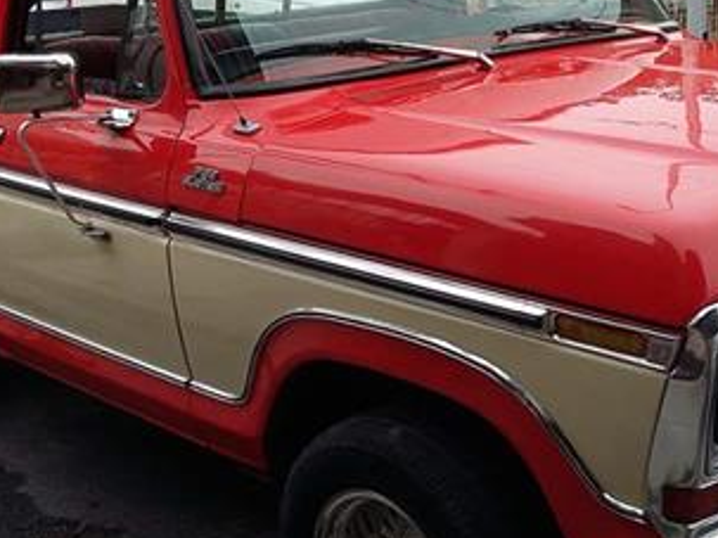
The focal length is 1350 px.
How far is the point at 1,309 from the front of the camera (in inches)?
169

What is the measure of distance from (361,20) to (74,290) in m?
1.10

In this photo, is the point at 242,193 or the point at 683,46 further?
the point at 683,46

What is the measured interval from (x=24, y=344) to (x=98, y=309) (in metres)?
0.54

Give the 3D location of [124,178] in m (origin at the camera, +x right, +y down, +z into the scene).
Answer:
(-0.61, -0.24, 3.54)

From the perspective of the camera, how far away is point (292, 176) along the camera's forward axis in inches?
119

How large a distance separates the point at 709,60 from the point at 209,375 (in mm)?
1661

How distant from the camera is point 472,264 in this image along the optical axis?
103 inches

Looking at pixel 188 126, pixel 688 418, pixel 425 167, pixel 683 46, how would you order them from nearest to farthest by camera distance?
pixel 688 418, pixel 425 167, pixel 188 126, pixel 683 46

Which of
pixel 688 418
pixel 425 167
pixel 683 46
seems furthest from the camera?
pixel 683 46

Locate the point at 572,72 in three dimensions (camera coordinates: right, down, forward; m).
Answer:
(0.58, -0.53, 3.62)

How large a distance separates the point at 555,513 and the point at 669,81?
4.49ft

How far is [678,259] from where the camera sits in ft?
7.53

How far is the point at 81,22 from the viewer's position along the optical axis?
4494mm

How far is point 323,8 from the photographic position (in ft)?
12.2

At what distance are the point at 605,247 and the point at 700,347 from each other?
26 centimetres

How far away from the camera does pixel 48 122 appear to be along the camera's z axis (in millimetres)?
3854

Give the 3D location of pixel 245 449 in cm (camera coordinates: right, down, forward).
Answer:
(-28, 44, 339)

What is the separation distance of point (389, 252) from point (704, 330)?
0.75m

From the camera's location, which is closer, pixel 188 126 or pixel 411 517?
pixel 411 517

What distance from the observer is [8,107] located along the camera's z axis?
3558mm

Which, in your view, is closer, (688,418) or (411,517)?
(688,418)

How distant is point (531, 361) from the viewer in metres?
2.51
